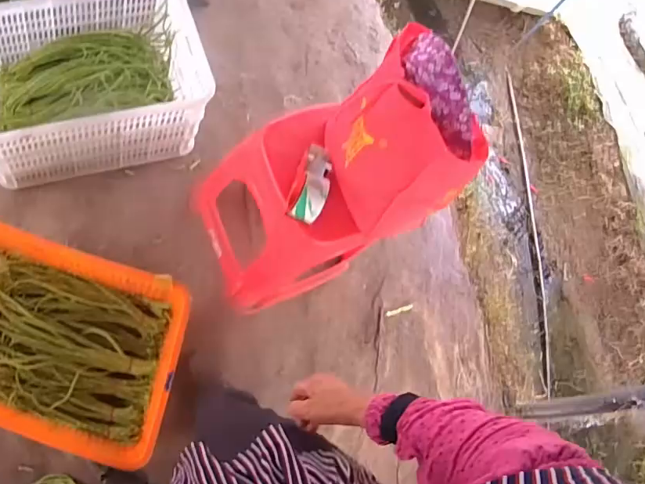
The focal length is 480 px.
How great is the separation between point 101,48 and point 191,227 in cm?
57.6

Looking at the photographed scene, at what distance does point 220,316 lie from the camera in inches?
50.27

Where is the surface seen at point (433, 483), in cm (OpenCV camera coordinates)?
(12.3, 24.6, 44.1)

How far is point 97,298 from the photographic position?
3.409ft

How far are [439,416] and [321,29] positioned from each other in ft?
5.19

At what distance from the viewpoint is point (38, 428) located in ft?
2.78

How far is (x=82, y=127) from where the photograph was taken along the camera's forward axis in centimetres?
103.6

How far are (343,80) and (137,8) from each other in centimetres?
77.8

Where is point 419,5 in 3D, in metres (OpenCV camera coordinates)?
(0.676, -1.449, 2.748)

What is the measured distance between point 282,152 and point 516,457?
739mm

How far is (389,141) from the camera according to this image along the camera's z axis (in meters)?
0.80

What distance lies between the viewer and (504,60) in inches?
109.64

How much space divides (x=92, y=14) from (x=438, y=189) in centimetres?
104.3

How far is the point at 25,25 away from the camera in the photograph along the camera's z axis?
104.8 centimetres

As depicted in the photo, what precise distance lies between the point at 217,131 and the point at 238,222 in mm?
283

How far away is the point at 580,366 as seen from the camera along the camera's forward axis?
2.61 meters

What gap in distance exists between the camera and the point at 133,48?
1246 mm

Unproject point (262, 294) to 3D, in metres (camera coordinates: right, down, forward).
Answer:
(-0.148, 0.132, 1.206)
